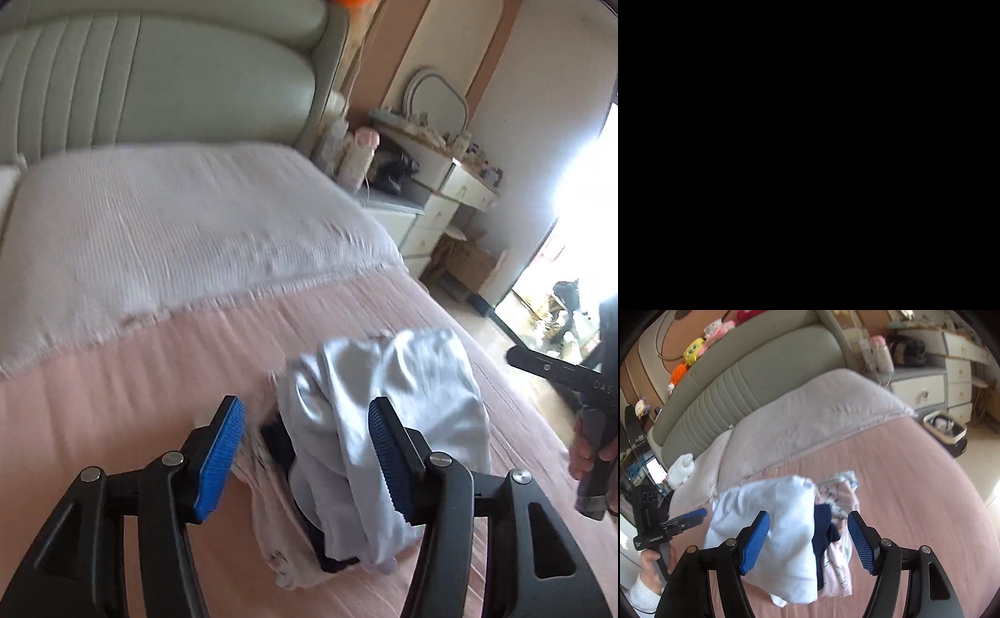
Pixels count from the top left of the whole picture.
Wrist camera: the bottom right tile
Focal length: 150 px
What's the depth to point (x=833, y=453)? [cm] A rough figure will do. 33 cm
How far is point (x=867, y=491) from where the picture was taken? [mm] 237 mm
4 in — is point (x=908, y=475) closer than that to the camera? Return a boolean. false
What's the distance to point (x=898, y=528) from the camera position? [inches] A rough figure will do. 7 in
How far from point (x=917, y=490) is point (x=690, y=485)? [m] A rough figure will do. 0.89 m
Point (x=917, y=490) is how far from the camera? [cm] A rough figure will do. 19 cm
